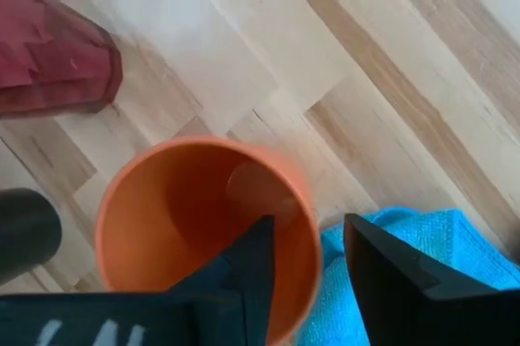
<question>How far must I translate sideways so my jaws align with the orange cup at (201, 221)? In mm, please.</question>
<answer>left 57</answer>
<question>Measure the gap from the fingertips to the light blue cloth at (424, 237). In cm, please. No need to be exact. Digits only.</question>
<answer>9</answer>
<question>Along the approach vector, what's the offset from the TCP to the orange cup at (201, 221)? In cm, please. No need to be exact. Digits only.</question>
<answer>6</answer>
